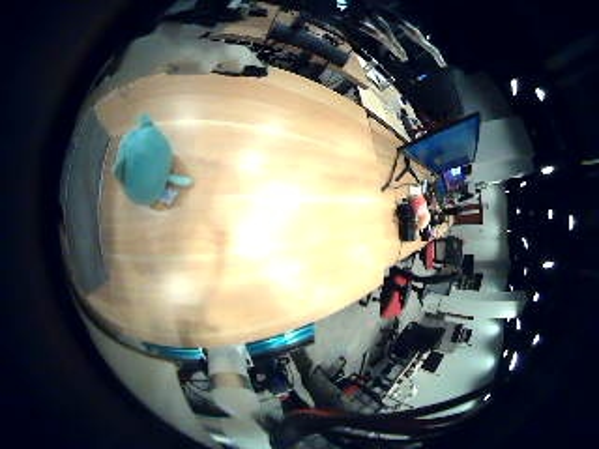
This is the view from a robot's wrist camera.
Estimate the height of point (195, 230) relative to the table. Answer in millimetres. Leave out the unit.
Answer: 0
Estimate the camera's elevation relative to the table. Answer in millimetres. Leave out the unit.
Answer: 289
